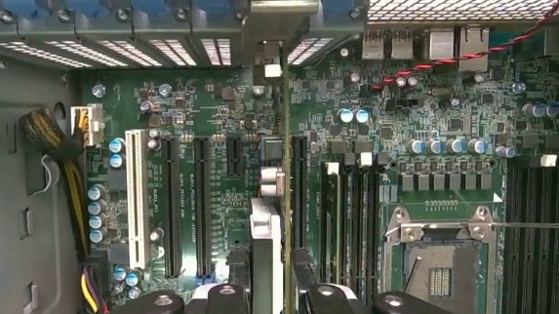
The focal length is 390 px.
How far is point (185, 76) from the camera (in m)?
0.24
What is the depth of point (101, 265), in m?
0.24
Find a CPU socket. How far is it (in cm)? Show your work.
Position in the image: (437, 276)
Edge pixels: (383, 266), (496, 266)
Span in the image = 496 − 383 = 113 px
Actual span ≈ 7.7 cm
Depth = focal length × actual span / span in the image = 390 × 7.7 / 113 = 26.6 cm
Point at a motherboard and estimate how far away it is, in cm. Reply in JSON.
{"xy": [227, 110], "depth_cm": 24.5}
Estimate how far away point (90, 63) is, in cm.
21.2
